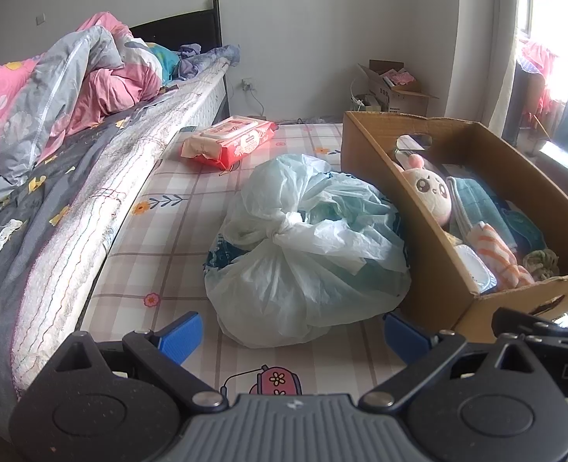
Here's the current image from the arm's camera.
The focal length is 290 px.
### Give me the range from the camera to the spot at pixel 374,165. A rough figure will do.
Approximately 35cm

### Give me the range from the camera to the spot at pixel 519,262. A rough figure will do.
Approximately 29cm

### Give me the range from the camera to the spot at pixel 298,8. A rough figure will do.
Approximately 152cm

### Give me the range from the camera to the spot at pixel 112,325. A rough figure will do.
Approximately 29cm

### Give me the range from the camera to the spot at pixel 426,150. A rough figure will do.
Approximately 50cm

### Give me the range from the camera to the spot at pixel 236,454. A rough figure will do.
Approximately 4cm

